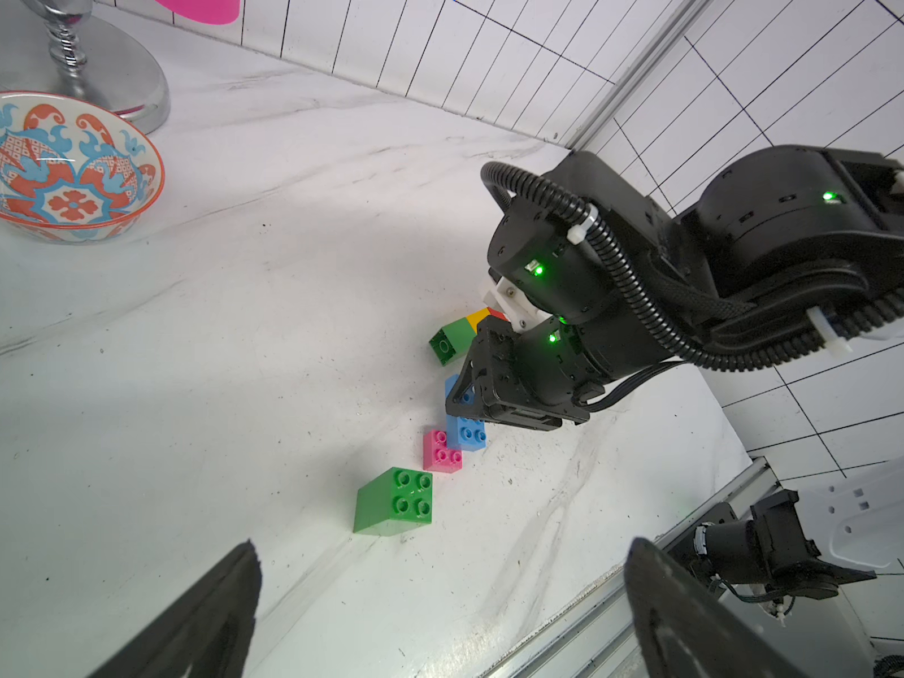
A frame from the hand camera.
required lateral move for the blue brick: Right.
tool tip to the pink cube at (440,457) along axis: 20.1 cm.
delta to the orange-and-blue patterned bowl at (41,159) (gripper frame): Left 30.2 cm, then up 7.3 cm, then forward 26.3 cm.
the green cube at (395,498) approach depth from the jaw tips: 11.9 cm.
the green cube at (395,498) lateral side relative to the gripper: Left.
hand lateral shift for the pink cube at (440,457): Right 1.2 cm.
